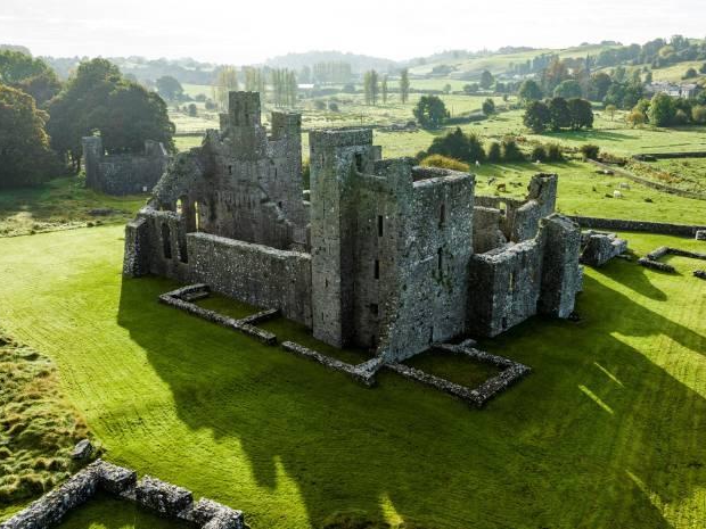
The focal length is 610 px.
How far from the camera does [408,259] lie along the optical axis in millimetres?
26598

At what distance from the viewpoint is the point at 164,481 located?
19.0m

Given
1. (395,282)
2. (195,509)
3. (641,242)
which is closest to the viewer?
(195,509)

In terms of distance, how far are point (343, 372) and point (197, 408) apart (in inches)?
241

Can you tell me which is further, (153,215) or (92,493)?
(153,215)

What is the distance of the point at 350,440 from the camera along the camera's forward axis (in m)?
21.3

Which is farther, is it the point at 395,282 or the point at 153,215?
the point at 153,215

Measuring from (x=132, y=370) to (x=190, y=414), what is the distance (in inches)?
197

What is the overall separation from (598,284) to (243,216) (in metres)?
23.2

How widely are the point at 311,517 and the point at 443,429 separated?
20.9ft

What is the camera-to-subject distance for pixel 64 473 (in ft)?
64.4

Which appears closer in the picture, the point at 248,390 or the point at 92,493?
the point at 92,493

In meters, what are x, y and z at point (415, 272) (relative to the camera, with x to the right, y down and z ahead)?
(2.75, 0.35, 27.03)

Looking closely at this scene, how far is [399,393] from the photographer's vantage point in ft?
80.2

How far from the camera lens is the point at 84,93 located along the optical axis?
3016 inches

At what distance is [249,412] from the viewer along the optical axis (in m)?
23.2

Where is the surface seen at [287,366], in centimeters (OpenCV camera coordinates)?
(-285, 447, 2672)

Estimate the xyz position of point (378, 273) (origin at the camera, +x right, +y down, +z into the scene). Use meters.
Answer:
(1.15, 0.41, 27.36)

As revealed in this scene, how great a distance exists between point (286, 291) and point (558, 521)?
17954 mm

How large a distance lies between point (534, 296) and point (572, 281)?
88.8 inches

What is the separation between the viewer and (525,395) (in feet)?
80.3

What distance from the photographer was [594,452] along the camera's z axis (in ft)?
68.4

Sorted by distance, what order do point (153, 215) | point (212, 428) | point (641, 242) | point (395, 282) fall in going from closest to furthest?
point (212, 428), point (395, 282), point (153, 215), point (641, 242)
